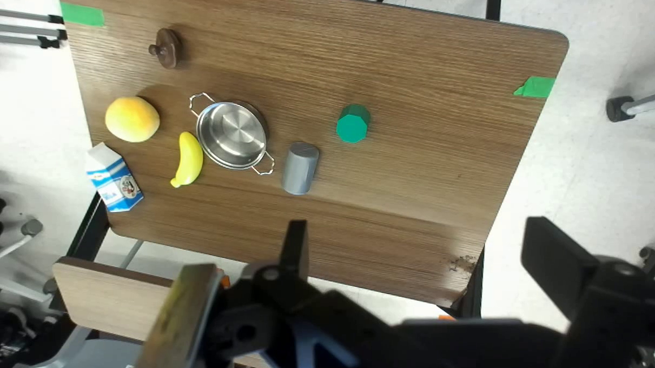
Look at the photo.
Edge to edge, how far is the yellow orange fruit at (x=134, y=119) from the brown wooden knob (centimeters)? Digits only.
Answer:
6.7
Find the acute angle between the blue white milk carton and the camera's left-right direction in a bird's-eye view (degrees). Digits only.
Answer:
74
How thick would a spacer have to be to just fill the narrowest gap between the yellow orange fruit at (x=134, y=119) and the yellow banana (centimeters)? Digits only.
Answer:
3.0
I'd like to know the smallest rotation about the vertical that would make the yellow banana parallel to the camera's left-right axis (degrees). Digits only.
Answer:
73
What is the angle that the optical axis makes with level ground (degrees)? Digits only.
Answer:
57
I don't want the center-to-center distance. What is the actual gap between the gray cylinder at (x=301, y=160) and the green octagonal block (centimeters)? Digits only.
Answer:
4.7
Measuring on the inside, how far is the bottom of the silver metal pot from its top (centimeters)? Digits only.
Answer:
1.3
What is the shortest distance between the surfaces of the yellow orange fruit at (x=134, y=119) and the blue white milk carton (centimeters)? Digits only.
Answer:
6.8
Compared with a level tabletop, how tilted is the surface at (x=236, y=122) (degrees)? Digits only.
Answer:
3
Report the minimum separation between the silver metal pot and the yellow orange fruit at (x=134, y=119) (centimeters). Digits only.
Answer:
5.2
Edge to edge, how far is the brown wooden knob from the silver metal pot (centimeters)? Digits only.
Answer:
4.4
